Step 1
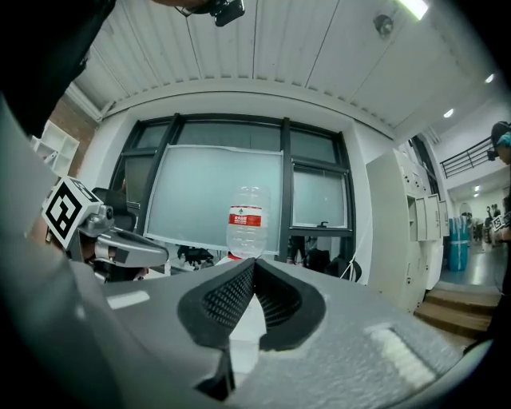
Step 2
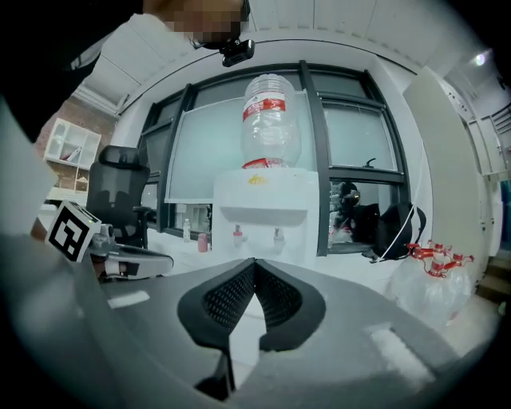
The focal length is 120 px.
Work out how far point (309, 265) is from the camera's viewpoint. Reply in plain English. Judging by eye, point (309, 265) is 0.26 m from the camera.
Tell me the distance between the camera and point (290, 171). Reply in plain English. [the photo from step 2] The depth of point (290, 171) is 0.29 m.
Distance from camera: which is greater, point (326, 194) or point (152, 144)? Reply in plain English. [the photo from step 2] Comparing point (326, 194) with point (152, 144), the object at greater depth is point (152, 144).
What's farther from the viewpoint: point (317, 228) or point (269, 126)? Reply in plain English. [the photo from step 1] Seen from the camera, of point (317, 228) and point (269, 126) the further one is point (269, 126).
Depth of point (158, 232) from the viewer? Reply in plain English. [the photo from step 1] From where the picture was taken, point (158, 232) is about 1.19 m away.
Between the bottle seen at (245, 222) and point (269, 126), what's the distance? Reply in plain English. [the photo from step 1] A string stretched from the bottle seen at (245, 222) to point (269, 126) would measure 1.58 m.
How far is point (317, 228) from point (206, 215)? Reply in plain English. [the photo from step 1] A string stretched from point (317, 228) to point (206, 215) would measure 1.22 m.
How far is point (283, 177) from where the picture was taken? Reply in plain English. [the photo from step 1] Point (283, 177) has a depth from the camera of 1.31 m.
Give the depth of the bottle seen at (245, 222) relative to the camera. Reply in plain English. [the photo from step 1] Measured from the camera, the bottle seen at (245, 222) is 0.59 m away.
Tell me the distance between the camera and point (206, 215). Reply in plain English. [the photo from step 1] The depth of point (206, 215) is 1.26 m.
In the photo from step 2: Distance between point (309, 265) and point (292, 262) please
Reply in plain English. Point (309, 265) and point (292, 262) are 0.05 m apart.
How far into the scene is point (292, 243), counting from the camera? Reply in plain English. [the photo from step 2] Point (292, 243) has a depth from the camera of 0.31 m.
